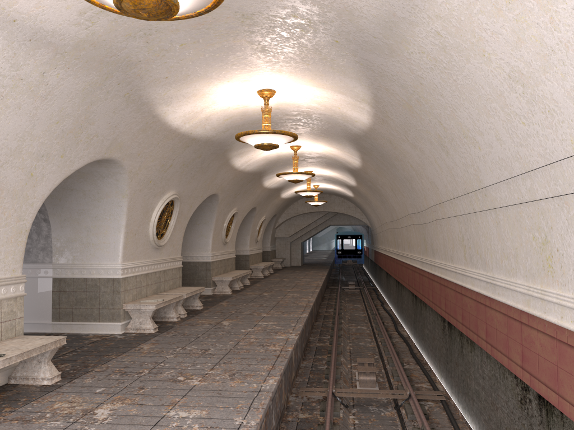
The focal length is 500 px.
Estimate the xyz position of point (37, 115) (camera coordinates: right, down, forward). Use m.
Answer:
(-2.70, -1.07, 5.37)

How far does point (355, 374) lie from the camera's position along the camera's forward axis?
10.2m

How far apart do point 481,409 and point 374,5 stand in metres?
5.22

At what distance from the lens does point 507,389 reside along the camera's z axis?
215 inches

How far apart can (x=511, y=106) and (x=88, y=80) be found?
14.3 ft

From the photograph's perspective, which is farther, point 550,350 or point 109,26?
point 109,26

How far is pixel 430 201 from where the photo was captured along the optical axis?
835 cm

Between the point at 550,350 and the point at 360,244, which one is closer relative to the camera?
the point at 550,350

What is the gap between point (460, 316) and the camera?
7.21 m

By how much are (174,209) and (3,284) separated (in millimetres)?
5257

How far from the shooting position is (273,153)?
43.7ft

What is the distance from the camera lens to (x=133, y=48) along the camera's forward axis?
547 cm

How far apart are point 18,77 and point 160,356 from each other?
13.4 ft

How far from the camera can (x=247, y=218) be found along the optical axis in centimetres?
2034

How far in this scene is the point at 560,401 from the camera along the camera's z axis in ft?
12.8

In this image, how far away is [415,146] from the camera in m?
7.16

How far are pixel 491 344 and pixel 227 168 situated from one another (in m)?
8.22

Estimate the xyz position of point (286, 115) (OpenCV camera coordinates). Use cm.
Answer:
(-1, -191, 954)

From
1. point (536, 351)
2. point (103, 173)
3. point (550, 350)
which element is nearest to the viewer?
point (550, 350)

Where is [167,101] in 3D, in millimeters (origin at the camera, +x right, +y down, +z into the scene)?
(-1725, -1644, 7165)

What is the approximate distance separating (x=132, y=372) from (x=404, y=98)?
4.72 metres

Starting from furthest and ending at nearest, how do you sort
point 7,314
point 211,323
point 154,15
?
point 211,323, point 7,314, point 154,15
